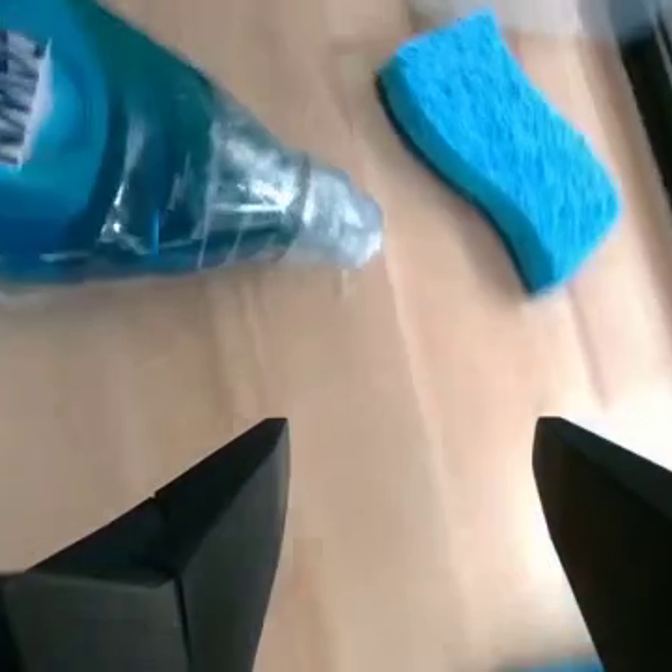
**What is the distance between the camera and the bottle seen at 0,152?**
11.5 centimeters

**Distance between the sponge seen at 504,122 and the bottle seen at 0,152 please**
17.5 centimeters

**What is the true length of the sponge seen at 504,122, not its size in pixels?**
10.7 centimeters

